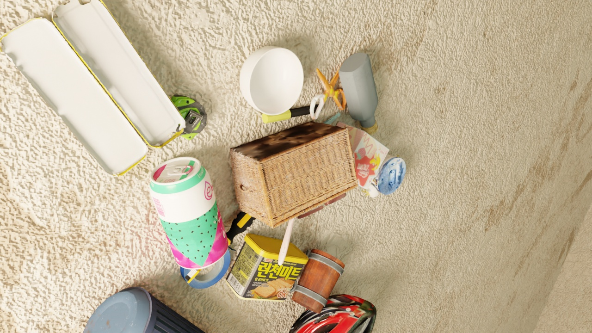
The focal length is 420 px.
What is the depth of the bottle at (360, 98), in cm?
81.7
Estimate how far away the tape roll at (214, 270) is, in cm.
75.2
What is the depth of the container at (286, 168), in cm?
72.3
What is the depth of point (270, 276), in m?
0.777
